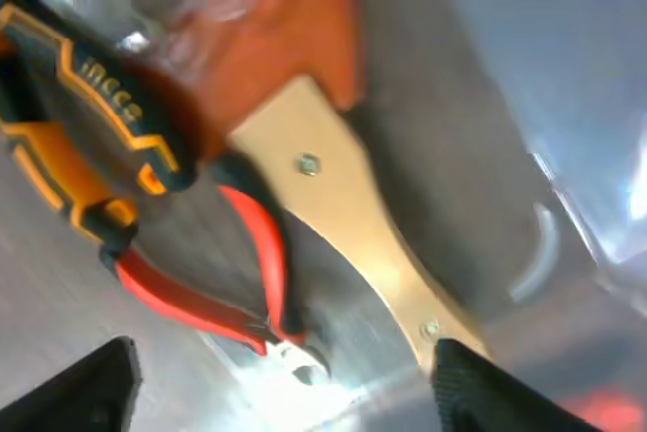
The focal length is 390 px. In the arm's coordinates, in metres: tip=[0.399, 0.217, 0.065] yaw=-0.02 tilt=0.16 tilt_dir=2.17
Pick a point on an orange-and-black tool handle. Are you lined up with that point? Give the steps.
Orange-and-black tool handle: at (107, 97)
Where the gripper would land: (297, 246)
Gap right in the image: about -0.060 m
Gap up in the image: about 0.061 m
Image right, in the arm's axes = (cos(yaw), sin(yaw)) = (cos(-0.02), sin(-0.02)) = (1.000, -0.020)
Image up, in the arm's axes = (-sin(yaw), cos(yaw)) = (0.020, 1.000)
Move = gap right * image right + gap up * image up = -0.060 * (1.000, -0.020) + 0.061 * (0.020, 1.000) = (-0.059, 0.062) m
Goal = tip + move = (0.399, 0.217) + (-0.059, 0.062) = (0.340, 0.279) m
Distance to move = sqrt((-0.059)^2 + 0.062^2) = 0.086 m
Lined up (within 0.02 m)? 0.086 >= 0.02, so no
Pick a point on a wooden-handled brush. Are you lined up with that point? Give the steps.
Wooden-handled brush: at (362, 241)
Where the gripper would land: (297, 246)
Gap right in the image: about 0.024 m
Gap up in the image: about 0.011 m
Image right, in the arm's axes = (cos(yaw), sin(yaw)) = (cos(-0.02), sin(-0.02)) = (1.000, -0.020)
Image up, in the arm's axes = (-sin(yaw), cos(yaw)) = (0.020, 1.000)
Move = gap right * image right + gap up * image up = 0.024 * (1.000, -0.020) + 0.011 * (0.020, 1.000) = (0.024, 0.011) m
Goal = tip + move = (0.399, 0.217) + (0.024, 0.011) = (0.423, 0.228) m
Distance to move = sqrt(0.024^2 + 0.011^2) = 0.026 m
Lined up (within 0.02 m)? 0.026 >= 0.02, so no
